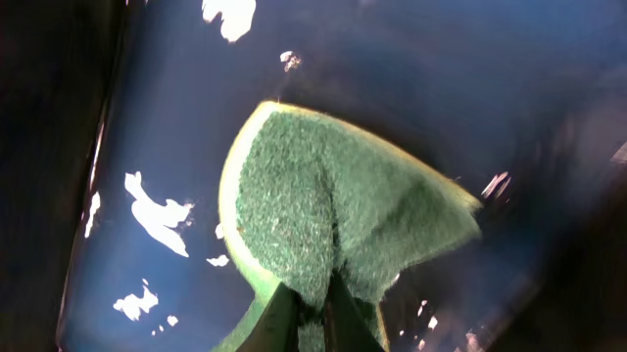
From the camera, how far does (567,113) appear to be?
0.325 ft

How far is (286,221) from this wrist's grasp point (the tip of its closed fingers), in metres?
0.022

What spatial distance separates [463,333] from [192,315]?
11.6 cm

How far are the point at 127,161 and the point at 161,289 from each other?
2.25 inches

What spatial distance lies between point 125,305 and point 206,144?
87 millimetres

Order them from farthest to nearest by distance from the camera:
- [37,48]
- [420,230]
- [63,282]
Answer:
1. [63,282]
2. [420,230]
3. [37,48]

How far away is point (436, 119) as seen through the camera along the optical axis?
0.103 meters

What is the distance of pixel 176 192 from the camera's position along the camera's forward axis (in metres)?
0.119

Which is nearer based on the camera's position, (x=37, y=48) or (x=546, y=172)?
(x=37, y=48)

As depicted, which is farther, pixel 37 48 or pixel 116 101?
pixel 116 101

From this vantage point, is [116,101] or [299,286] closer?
[299,286]

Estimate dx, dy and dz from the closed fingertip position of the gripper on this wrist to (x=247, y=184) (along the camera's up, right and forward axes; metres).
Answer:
(0.031, -0.021, 0.008)

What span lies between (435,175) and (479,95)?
29mm

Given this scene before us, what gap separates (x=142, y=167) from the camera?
116 millimetres

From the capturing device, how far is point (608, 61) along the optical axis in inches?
3.68

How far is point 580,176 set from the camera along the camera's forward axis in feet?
0.346

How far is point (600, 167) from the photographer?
0.341 feet

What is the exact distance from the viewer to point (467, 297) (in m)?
0.125

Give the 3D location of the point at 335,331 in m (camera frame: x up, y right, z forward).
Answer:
(-0.031, 0.004, 0.062)

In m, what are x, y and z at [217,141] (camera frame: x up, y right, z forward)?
(0.012, -0.034, 0.111)

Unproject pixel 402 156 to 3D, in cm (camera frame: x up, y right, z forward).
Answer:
(0.6, 2.8, 10.3)

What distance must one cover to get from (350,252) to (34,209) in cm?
10.4

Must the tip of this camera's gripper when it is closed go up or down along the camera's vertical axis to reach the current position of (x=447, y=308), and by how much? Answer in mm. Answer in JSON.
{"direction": "down", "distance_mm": 19}

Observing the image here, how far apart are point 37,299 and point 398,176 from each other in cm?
14.6

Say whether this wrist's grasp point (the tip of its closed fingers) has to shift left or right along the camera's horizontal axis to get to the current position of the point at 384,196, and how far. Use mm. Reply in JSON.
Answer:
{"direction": "right", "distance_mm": 23}

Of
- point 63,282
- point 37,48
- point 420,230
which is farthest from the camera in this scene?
point 63,282

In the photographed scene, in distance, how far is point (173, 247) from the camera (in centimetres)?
12.7
